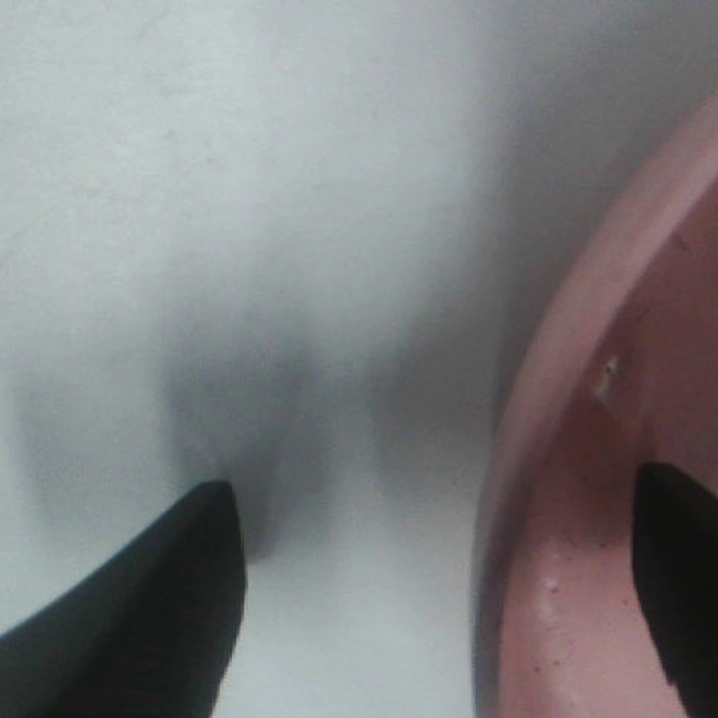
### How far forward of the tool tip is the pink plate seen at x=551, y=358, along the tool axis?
0.7 centimetres

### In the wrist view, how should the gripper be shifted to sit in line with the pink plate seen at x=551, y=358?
right by 2.0 centimetres and up by 2.6 centimetres

